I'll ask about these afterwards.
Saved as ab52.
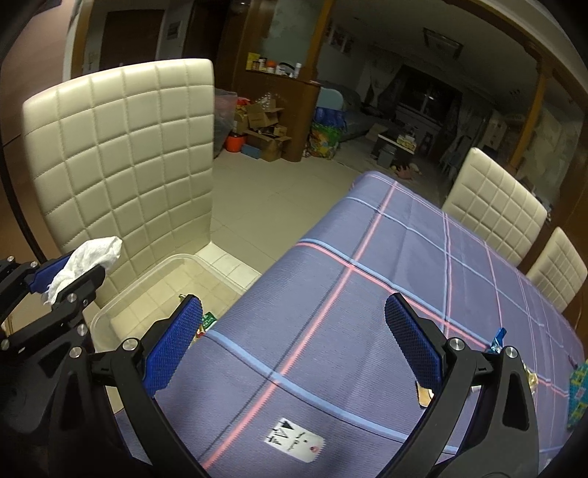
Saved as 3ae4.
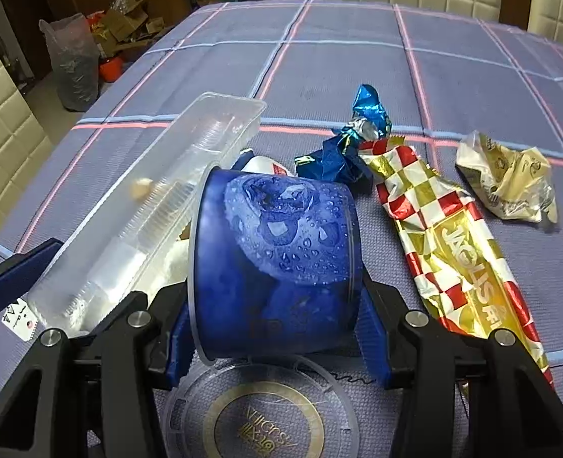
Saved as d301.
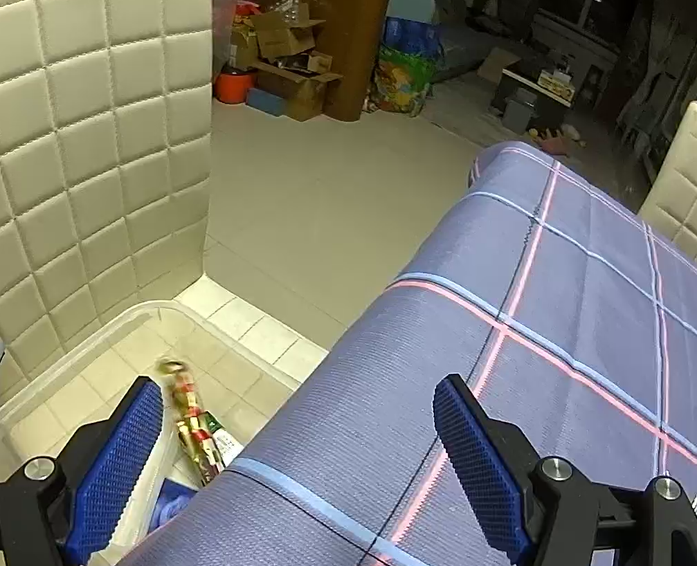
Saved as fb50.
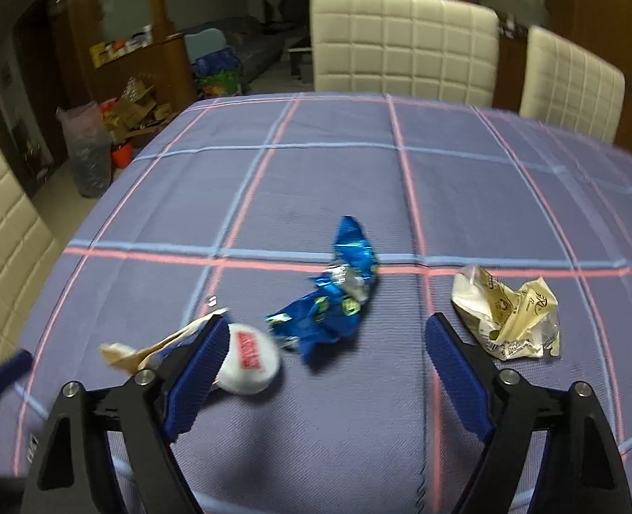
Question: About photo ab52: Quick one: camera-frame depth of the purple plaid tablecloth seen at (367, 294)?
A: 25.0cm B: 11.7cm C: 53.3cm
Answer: A

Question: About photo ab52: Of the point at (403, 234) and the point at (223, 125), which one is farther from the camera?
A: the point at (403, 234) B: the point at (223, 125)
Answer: B

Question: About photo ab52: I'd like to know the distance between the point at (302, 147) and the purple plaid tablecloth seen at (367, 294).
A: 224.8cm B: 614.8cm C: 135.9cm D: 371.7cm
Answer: A

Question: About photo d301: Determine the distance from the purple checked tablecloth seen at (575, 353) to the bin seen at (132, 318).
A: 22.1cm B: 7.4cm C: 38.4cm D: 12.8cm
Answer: C

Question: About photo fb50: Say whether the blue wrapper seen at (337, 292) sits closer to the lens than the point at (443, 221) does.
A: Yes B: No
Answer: A

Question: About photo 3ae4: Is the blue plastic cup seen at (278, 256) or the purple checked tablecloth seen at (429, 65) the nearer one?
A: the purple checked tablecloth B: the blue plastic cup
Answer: B

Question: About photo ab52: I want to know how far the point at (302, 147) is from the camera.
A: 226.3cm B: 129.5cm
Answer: A

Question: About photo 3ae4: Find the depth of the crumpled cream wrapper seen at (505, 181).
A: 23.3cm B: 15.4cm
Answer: B

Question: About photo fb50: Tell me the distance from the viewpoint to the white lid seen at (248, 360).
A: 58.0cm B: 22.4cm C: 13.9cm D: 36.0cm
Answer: C

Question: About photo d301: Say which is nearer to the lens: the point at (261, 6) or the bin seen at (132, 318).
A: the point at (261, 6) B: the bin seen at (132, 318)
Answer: B

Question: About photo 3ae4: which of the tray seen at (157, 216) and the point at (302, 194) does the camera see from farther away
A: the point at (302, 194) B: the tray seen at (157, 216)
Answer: B

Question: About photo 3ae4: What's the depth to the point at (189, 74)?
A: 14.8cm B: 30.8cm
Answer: B

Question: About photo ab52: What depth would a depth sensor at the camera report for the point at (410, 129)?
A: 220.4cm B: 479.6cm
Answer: B

